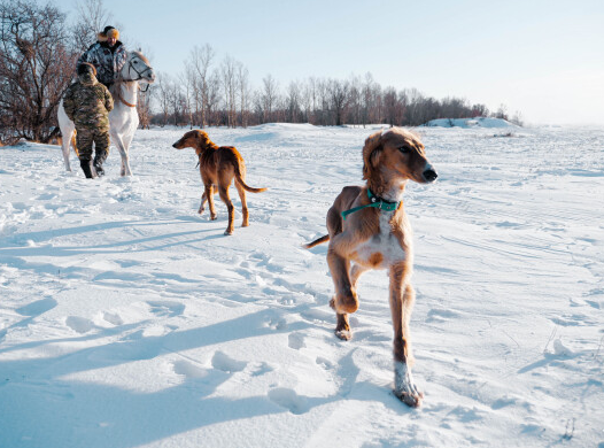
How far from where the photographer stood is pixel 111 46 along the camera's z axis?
25.1ft

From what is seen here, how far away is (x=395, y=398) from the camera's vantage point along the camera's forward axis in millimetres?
1990

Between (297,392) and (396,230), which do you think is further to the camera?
(396,230)

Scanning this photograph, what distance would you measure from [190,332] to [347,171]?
30.4ft

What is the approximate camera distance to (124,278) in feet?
10.6

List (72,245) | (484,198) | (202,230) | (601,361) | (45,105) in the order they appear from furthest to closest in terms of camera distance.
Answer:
(45,105) → (484,198) → (202,230) → (72,245) → (601,361)

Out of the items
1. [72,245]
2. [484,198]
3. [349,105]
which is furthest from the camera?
[349,105]

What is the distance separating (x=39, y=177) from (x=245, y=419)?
780 centimetres

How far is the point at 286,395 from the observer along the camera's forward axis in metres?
1.94

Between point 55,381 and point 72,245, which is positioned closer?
point 55,381

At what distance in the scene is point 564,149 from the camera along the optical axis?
17680 millimetres

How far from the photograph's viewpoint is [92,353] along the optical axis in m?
2.08

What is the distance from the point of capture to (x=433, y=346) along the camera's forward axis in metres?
2.51

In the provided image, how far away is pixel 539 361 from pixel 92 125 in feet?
25.8

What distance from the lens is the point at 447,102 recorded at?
76766mm

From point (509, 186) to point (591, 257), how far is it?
5212 mm

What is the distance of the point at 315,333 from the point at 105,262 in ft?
7.56

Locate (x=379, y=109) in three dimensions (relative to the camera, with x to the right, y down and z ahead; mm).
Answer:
(14069, -20693, 63209)

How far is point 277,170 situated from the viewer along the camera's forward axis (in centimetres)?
1142

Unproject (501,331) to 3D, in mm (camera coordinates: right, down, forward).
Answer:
(1507, 809, 2657)

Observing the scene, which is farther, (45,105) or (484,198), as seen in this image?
(45,105)

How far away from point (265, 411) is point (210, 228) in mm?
3580

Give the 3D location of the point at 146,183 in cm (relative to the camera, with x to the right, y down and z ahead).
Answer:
(-332, -88, 765)
